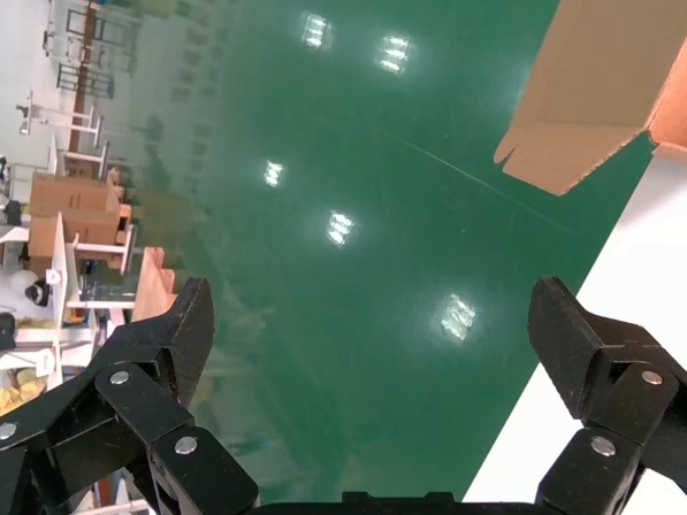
Prompt: How long would a straight line from the spot at (620, 385) to the spot at (569, 254) be?
A: 27.7 centimeters B: 50.8 centimeters
Response: A

Prompt: camera distance: the spot at (620, 385) less than the spot at (498, 494)?
A: Yes B: No
Response: A

Prompt: Measure how far the spot at (559, 433) and the spot at (649, 171) are from each other.
A: 27.8 centimeters B: 43.7 centimeters C: 17.6 centimeters
Response: C

Prompt: depth of the spot at (649, 171)
A: 29.6 centimeters B: 96.0 centimeters C: 53.3 centimeters
Response: A

Prompt: Figure out whether the spot at (670, 79) or the spot at (569, 254) is nearer the camera.
A: the spot at (569, 254) B: the spot at (670, 79)
Response: B

Prompt: What's the z-distance of the spot at (559, 433) from the camera?
A: 119.0 centimeters B: 62.8 centimeters C: 33.2 centimeters
Response: C

